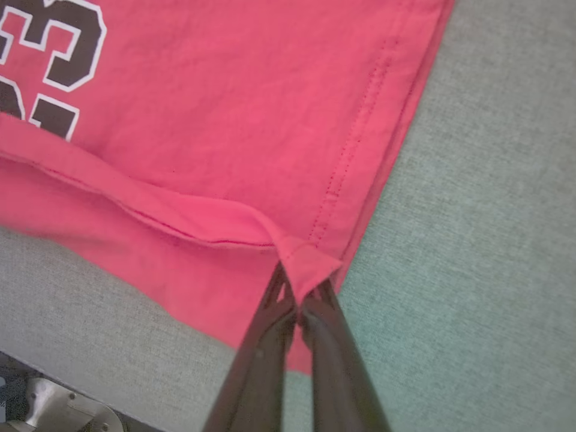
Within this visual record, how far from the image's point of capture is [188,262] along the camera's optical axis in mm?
137

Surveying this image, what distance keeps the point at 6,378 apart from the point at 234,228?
48.2 cm

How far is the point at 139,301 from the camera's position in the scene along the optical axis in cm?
15.3

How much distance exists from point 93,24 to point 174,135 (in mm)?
68

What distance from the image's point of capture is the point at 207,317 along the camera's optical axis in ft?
0.46

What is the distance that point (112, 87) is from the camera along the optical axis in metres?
0.14

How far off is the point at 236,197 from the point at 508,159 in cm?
12.2

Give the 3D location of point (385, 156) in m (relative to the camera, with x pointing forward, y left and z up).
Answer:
(0.130, -0.043, 0.026)

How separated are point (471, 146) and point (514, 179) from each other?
0.079 ft

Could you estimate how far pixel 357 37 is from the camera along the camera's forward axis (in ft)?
0.43

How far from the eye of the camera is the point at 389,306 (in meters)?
0.14

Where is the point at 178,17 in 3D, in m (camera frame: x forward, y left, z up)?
(0.140, 0.050, 0.090)

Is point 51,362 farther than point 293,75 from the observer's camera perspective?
Yes

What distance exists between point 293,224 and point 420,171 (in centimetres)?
6.1

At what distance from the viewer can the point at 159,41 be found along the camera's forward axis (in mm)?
140

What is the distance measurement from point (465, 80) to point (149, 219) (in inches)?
5.97

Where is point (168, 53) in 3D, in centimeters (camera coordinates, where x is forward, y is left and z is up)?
(14.0, 5.4, 7.4)

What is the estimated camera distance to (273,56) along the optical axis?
135 millimetres

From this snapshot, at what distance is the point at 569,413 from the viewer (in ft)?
0.41

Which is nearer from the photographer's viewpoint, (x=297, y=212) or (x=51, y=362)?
(x=297, y=212)
